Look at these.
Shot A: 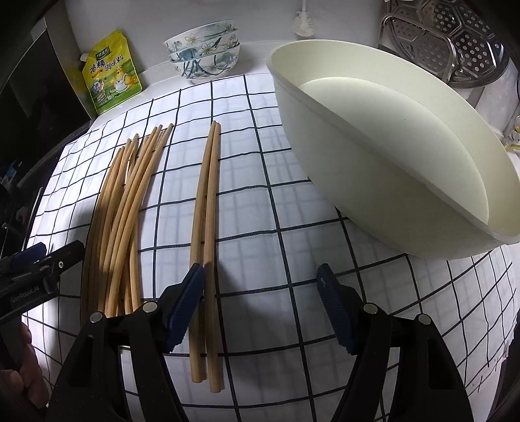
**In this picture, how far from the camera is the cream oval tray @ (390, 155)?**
6.3 cm.

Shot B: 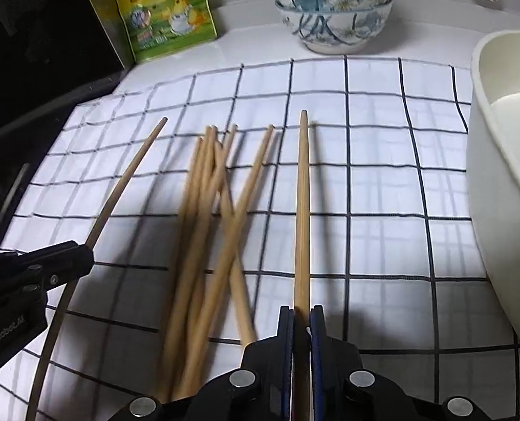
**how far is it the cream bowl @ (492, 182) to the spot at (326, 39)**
22.3 cm.

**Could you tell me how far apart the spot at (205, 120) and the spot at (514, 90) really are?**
25.9 cm.

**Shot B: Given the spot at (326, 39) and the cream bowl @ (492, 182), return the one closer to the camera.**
The cream bowl @ (492, 182).

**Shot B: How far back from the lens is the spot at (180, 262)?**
18.7 cm.

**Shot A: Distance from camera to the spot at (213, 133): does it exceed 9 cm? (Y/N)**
Y.

